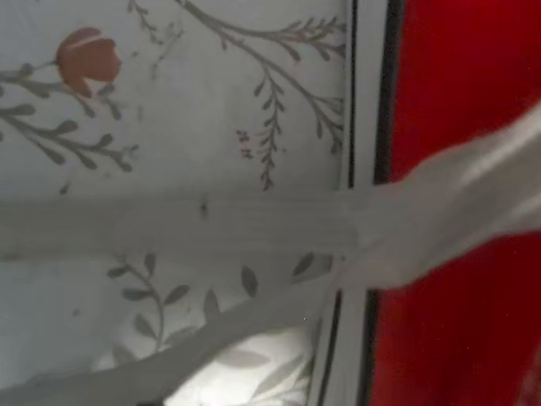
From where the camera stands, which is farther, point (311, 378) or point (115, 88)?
point (311, 378)

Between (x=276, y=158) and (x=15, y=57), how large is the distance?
0.178 ft

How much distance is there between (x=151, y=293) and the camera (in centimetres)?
12.0

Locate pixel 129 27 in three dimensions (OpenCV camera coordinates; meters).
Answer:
(-0.028, -0.034, 0.109)

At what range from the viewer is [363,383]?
4.19 inches

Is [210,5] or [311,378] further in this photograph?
[311,378]

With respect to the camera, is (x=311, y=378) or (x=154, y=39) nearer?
(x=154, y=39)

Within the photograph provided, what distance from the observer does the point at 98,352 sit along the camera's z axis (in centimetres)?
12.1

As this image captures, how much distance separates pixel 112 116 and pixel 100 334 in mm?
42

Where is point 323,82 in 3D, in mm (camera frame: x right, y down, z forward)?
(13, -26, 119)

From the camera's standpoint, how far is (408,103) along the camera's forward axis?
3.96 inches

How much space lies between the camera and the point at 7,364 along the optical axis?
0.117m

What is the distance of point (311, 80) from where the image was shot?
0.118m

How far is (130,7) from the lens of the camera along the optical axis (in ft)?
0.355

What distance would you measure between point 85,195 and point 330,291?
5.5 centimetres

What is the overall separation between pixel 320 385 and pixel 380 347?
1.27 inches

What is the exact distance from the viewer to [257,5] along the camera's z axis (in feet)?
0.370
